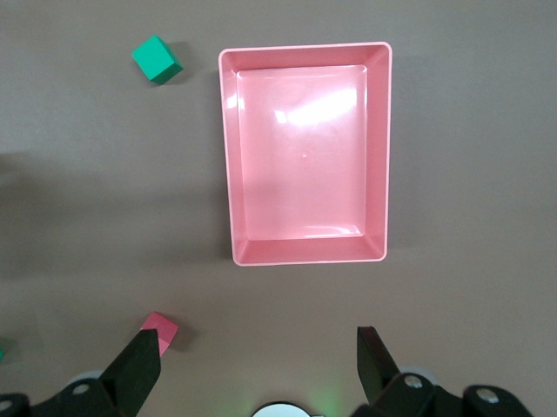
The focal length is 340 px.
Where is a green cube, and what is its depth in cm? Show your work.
Position in the image: (153, 56)
Endpoints: (142, 71), (171, 50)
Size in the image = √((171 - 142)² + (71 - 50)²) = 36 px
Actual size ≈ 5.4 cm
Distance = focal length · actual size / size in the image = 340 · 5.4 / 36 = 51.0 cm
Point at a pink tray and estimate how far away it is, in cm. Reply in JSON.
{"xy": [306, 109], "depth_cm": 57.5}
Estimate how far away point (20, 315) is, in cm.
67.0
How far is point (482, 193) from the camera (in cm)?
60.1
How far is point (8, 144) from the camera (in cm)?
59.1
